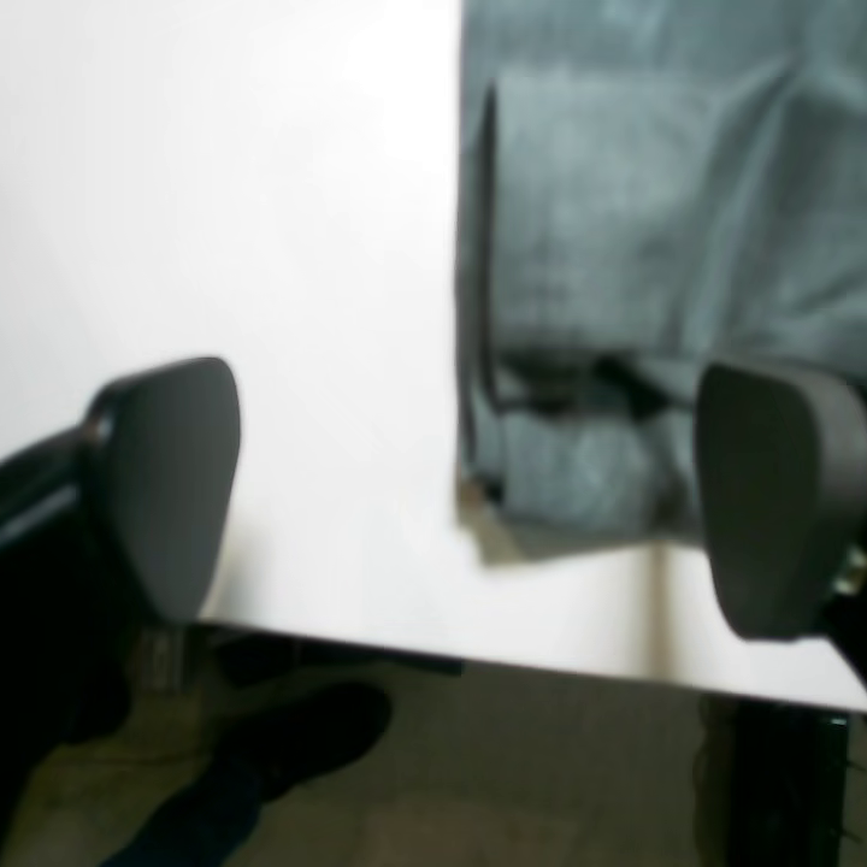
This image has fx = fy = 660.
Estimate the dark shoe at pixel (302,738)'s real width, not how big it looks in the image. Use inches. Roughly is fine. 4 in
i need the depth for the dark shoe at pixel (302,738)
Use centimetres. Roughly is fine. 88 cm
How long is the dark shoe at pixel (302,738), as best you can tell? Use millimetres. 197 mm
